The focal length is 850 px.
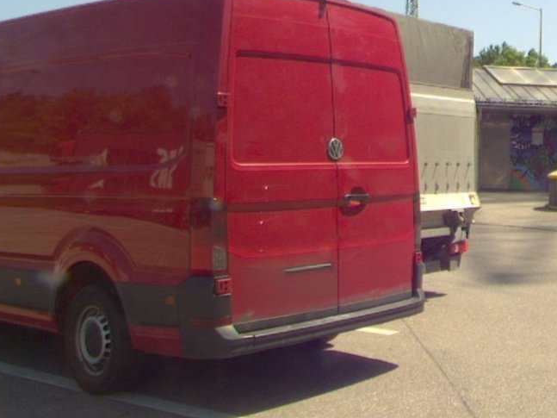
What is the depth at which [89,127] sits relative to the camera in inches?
237

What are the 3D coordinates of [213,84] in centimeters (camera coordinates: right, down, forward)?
(-37, -70, 512)

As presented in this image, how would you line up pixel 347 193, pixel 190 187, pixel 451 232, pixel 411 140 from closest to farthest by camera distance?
pixel 190 187 → pixel 347 193 → pixel 411 140 → pixel 451 232

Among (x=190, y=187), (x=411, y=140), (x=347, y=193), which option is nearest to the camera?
(x=190, y=187)

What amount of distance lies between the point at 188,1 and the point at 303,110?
3.06 ft

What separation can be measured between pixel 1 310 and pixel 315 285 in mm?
2583

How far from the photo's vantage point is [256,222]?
5.20 meters

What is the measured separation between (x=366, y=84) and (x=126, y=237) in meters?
1.80

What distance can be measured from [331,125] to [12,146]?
101 inches

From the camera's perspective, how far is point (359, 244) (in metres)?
5.73

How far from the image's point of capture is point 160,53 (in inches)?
217

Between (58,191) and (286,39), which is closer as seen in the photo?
(286,39)

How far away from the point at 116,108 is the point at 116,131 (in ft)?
0.47

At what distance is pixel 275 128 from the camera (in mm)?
5300

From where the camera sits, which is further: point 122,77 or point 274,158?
point 122,77

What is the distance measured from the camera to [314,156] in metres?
5.44

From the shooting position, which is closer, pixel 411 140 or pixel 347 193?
pixel 347 193

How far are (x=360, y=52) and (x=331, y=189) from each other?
95 cm

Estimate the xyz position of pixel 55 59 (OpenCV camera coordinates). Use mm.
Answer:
(-1523, -1024, 6433)

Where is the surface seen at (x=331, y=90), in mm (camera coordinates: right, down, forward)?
(346, -742, 5562)

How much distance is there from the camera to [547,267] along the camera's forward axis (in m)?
11.4

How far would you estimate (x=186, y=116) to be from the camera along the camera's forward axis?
5.30 meters

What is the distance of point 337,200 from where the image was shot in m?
5.57
